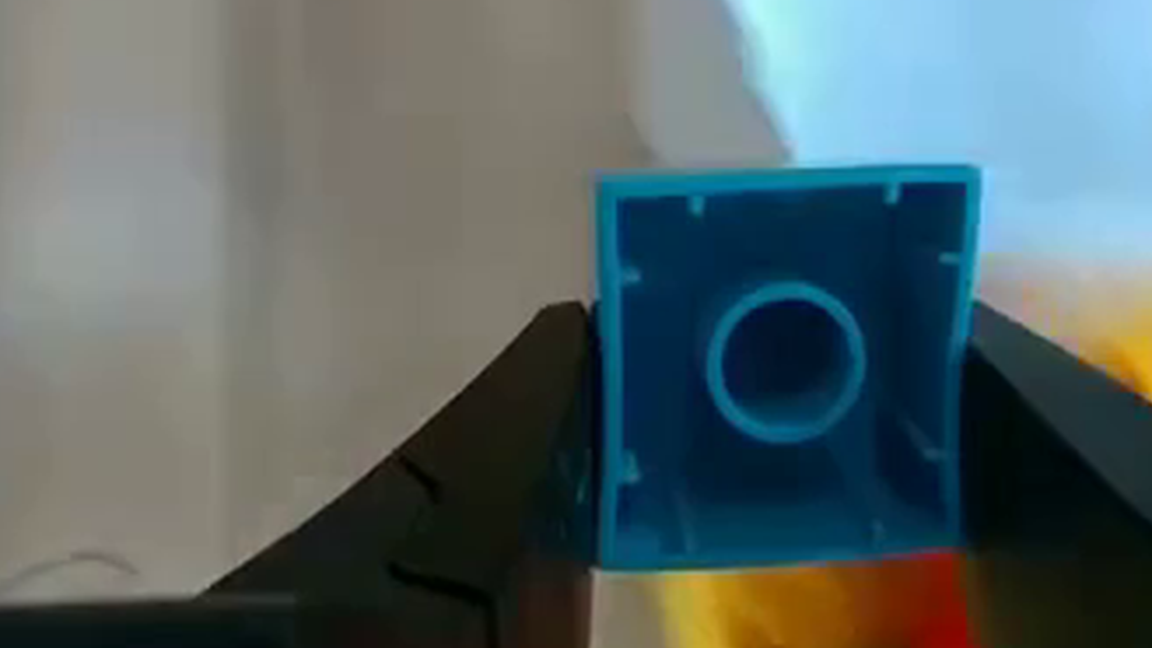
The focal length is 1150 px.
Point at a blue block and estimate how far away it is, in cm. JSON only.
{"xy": [782, 271], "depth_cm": 9.5}
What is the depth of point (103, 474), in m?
0.184
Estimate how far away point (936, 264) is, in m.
0.093
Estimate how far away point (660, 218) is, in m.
0.095
